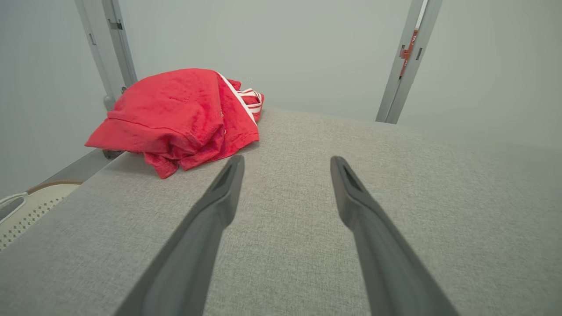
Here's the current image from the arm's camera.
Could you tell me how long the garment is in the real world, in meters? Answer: I'd put the garment at 0.280 m.
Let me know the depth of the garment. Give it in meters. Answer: Close to 0.282 m.
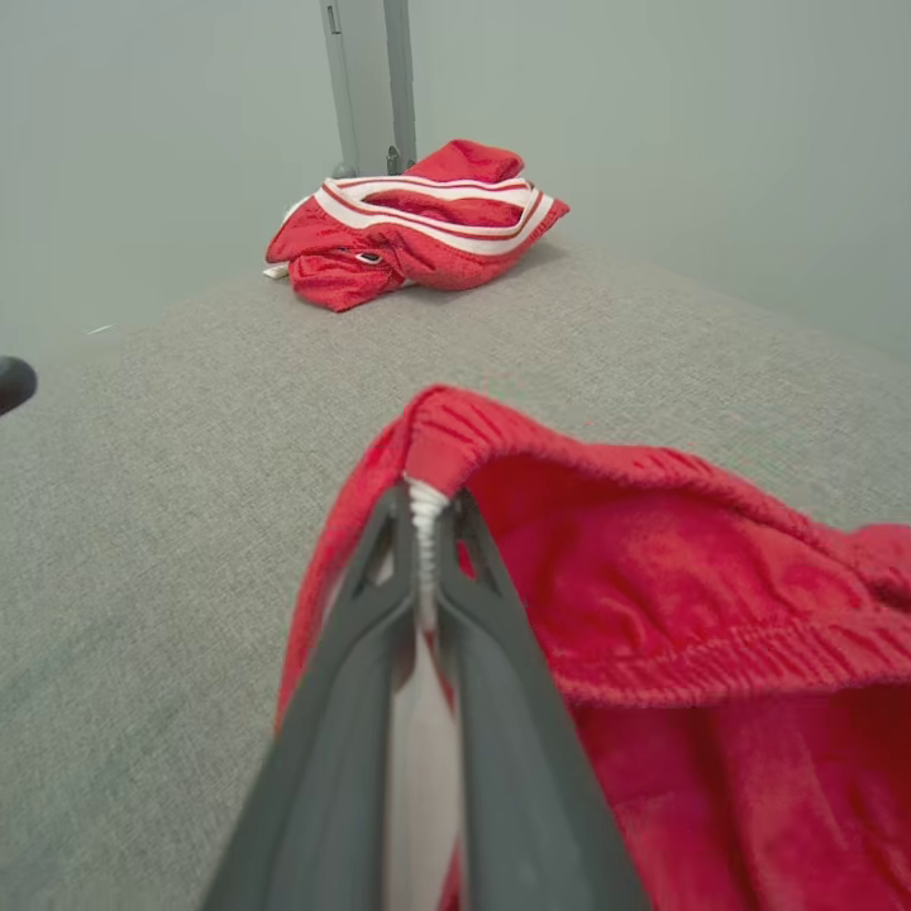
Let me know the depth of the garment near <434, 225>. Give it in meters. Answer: Close to 0.390 m.
